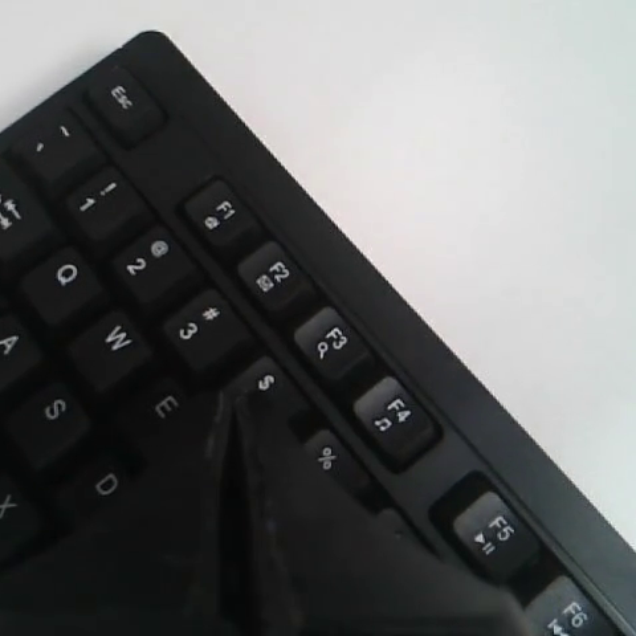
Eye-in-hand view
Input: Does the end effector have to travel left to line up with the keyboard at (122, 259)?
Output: yep
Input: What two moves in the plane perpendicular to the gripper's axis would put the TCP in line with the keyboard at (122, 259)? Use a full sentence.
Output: The alignment correction needed for the keyboard at (122, 259) in the gripper frame is 2.3 centimeters to the left and 2.9 centimeters up.
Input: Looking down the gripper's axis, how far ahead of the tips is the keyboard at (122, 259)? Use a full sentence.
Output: The gripper's remaining advance to be level with the keyboard at (122, 259) is 3.8 centimeters.
